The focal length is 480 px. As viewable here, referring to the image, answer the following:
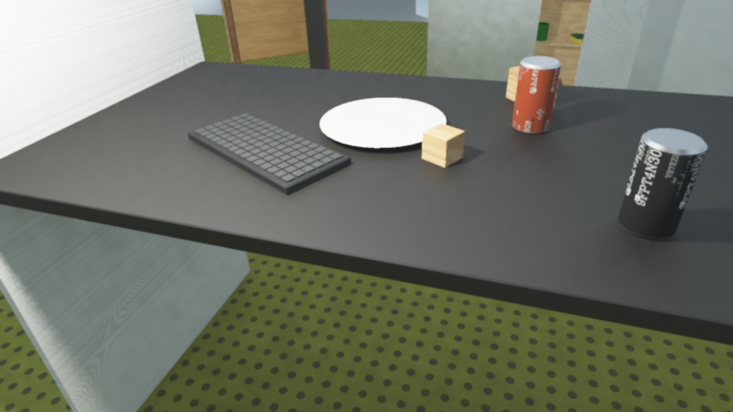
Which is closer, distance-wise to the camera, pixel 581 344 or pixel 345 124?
pixel 345 124

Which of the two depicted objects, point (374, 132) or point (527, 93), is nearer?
point (527, 93)

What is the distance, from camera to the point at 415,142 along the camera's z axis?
815mm

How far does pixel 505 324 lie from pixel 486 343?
10.8cm

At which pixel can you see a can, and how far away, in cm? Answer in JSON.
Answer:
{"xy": [661, 182], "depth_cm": 55.1}

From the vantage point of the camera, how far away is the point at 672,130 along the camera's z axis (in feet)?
1.87

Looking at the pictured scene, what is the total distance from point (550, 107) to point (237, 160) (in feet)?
1.77

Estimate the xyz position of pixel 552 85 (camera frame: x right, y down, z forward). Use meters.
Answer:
(0.313, -0.203, 0.813)

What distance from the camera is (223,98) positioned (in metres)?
1.08

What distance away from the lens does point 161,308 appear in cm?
132.6

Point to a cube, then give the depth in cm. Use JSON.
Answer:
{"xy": [442, 145], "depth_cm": 75.1}

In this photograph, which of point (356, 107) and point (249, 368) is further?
point (249, 368)

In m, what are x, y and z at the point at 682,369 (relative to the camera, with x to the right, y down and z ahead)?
(0.874, 0.453, 1.336)

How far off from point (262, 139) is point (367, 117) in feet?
0.71

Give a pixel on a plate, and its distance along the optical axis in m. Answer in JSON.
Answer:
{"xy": [380, 122], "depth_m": 0.922}

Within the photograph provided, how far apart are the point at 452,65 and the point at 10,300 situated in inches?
80.66

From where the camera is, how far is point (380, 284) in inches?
65.87

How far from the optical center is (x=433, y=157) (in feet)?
2.55

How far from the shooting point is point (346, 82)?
3.748 feet

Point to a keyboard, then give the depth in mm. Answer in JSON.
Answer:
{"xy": [270, 151], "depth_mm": 802}

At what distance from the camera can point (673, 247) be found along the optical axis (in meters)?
0.58
